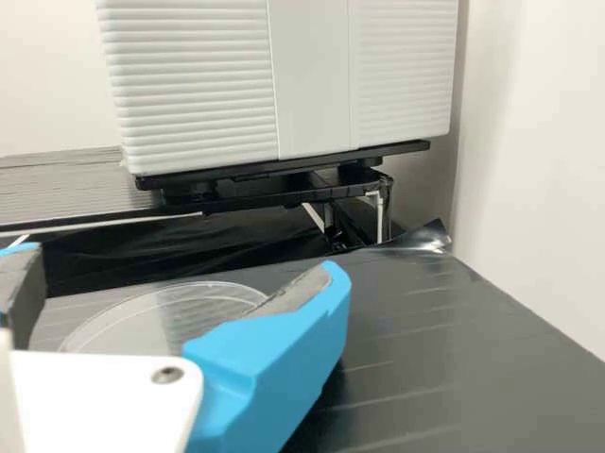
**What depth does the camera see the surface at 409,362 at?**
16.7cm.

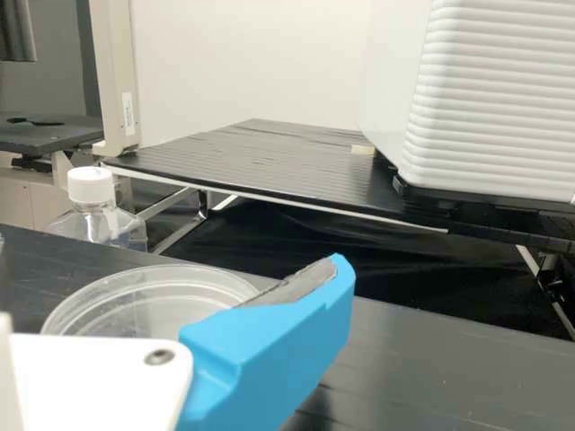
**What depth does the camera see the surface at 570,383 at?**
19.0cm.

